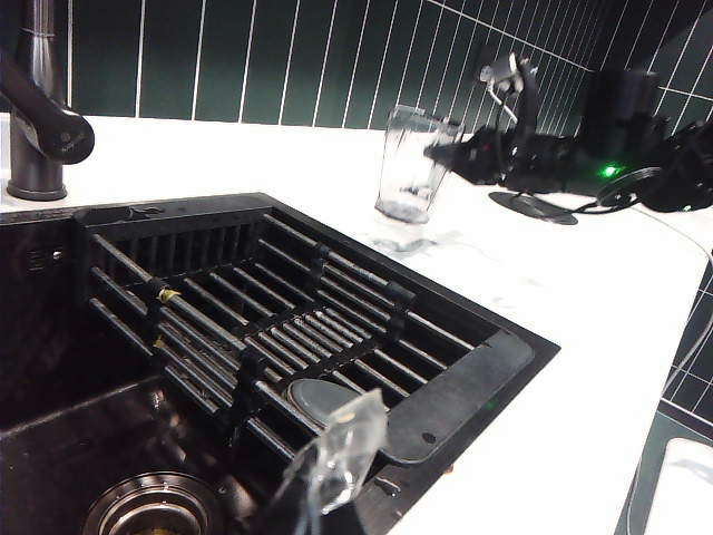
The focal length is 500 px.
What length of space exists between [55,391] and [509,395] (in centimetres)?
42.3

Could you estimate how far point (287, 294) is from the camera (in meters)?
0.566

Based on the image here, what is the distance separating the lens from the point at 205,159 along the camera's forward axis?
0.684 meters

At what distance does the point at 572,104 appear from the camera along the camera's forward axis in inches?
71.25

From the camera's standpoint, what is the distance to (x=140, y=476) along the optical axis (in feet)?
1.516

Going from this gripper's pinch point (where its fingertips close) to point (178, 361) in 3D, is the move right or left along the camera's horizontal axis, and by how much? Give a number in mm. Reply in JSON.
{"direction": "left", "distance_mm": 134}

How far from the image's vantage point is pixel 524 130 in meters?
0.504

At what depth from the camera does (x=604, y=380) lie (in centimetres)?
41.8

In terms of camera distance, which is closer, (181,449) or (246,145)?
(181,449)

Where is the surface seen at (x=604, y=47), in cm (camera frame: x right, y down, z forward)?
(84.2, -78.3, 179.7)

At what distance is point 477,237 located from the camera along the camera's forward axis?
692 millimetres

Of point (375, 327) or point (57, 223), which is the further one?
point (375, 327)

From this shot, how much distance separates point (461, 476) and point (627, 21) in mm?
1955

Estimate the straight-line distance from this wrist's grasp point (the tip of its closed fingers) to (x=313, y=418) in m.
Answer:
0.265

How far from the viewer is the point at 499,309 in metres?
0.496

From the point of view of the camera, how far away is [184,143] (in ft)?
2.123

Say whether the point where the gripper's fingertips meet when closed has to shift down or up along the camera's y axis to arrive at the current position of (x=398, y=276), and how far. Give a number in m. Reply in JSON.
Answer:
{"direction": "up", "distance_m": 0.030}

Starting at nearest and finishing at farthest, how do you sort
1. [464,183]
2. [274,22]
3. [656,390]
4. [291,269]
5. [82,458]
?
[656,390] < [82,458] < [291,269] < [274,22] < [464,183]

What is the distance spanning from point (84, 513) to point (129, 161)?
0.378 metres

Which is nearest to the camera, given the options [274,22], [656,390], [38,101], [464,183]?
[38,101]

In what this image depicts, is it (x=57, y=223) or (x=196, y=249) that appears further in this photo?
(x=196, y=249)

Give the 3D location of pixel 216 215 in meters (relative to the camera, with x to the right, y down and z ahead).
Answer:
(-0.157, -0.056, 0.531)

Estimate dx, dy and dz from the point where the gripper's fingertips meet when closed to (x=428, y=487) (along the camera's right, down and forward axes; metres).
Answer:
(0.041, 0.075, 0.167)

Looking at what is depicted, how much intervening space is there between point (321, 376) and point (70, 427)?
10.29 inches

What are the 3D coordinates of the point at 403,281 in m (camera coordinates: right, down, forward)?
(0.037, 0.013, 0.500)

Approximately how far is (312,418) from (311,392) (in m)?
0.034

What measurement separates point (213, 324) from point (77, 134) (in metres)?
0.202
